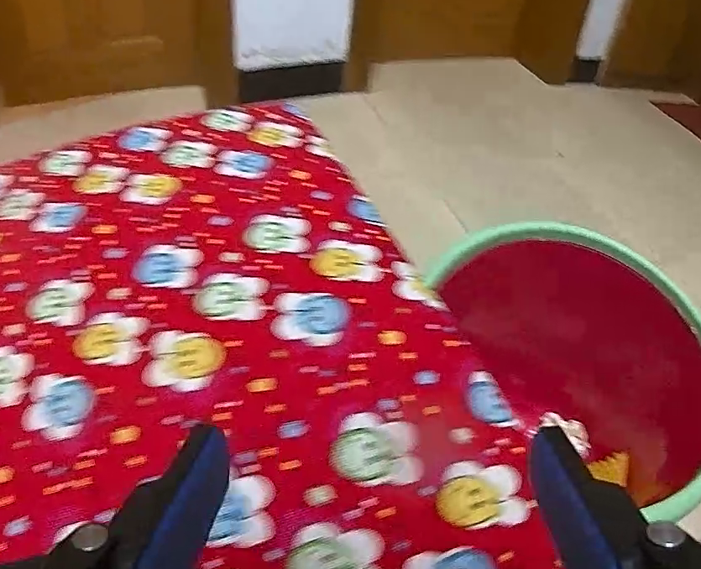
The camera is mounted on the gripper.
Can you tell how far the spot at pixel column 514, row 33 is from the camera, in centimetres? 193.2 centimetres.
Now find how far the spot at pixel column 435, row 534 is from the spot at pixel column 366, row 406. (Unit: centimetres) 7.1 centimetres.
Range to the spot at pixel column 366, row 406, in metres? 0.245 metres.
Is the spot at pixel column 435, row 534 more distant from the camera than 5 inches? Yes.
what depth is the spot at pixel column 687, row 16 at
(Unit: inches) 67.9 inches.
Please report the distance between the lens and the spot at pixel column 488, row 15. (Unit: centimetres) 182.4 centimetres.
